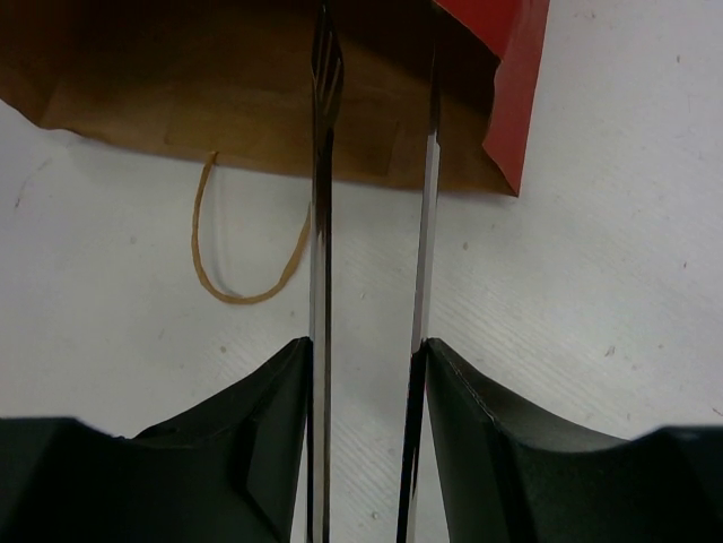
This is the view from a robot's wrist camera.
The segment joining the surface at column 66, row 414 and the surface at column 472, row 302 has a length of 10.4 inches.
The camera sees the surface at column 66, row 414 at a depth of 11.0 inches.
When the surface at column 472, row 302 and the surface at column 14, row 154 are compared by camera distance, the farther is the surface at column 14, row 154.
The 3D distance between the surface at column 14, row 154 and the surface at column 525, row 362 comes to 14.9 inches.
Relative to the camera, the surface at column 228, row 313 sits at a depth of 10.9 inches.
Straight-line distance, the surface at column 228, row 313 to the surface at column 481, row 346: 6.1 inches.
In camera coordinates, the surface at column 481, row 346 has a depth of 10.0 inches.
